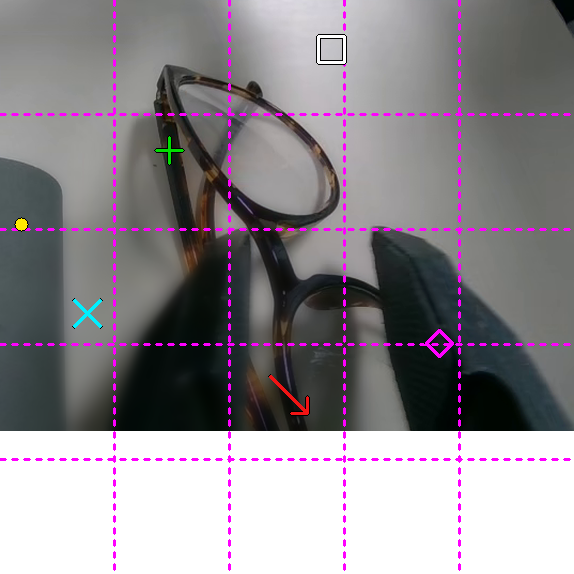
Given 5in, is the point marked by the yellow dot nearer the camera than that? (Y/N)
Y.

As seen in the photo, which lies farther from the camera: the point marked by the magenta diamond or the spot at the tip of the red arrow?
The spot at the tip of the red arrow.

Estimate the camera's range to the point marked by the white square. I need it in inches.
6.0in.

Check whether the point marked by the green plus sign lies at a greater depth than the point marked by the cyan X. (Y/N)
Y.

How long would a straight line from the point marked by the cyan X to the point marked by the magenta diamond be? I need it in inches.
3.2in.

